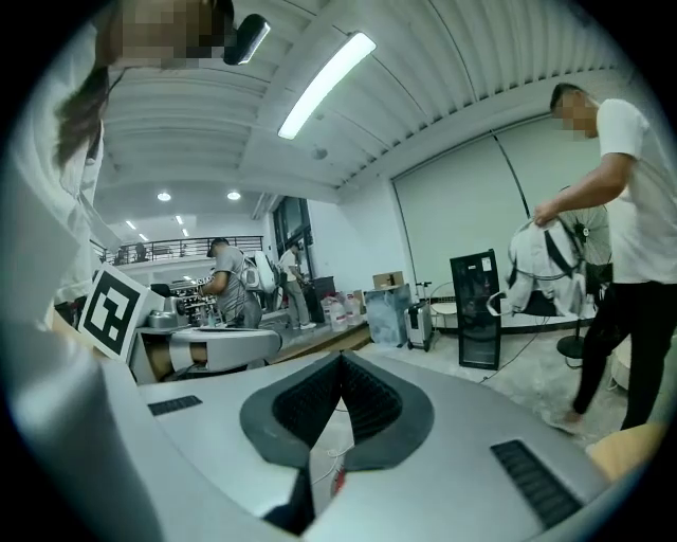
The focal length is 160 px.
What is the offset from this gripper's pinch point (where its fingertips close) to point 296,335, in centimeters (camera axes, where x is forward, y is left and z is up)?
(231.7, 72.4, -94.5)

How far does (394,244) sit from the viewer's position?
2.51 meters

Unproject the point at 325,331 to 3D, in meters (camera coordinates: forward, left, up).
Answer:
(2.577, 0.282, -0.986)

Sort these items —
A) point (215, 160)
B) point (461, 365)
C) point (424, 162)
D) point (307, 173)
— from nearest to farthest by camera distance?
point (461, 365) < point (215, 160) < point (424, 162) < point (307, 173)

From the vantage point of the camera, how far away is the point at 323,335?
2453 mm

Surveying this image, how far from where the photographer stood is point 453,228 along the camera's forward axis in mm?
1964

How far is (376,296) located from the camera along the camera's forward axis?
2.20 metres

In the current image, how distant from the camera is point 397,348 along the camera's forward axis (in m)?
1.97

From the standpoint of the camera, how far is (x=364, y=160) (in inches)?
94.39

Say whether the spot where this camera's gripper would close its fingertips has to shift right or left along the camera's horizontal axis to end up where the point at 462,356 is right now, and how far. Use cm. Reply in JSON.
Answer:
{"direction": "right", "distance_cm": 117.5}

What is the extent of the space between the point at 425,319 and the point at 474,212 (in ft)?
5.20

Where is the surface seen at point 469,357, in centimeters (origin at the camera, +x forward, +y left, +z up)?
(117.6, -121.1, -80.2)

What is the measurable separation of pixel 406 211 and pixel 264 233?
265.65 inches

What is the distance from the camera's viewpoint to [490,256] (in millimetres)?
1002

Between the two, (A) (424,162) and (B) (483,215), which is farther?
(A) (424,162)

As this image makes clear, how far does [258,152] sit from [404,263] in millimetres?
2686

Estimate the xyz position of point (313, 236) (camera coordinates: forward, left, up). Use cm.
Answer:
(414.8, 75.8, 97.8)

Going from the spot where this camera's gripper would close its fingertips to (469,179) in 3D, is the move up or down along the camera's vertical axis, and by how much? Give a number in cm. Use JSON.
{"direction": "up", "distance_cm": 134.6}

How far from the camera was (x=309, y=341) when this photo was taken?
2275mm

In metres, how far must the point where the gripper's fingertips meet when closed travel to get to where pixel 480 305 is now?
1.56

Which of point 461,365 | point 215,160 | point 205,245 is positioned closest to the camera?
point 461,365

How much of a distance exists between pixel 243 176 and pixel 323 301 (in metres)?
2.47

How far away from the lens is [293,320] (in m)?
2.79

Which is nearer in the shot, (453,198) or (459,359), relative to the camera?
(459,359)

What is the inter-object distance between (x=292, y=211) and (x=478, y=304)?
19.716 feet

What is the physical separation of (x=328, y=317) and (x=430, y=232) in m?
2.25

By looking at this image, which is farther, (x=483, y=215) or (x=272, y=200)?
(x=272, y=200)
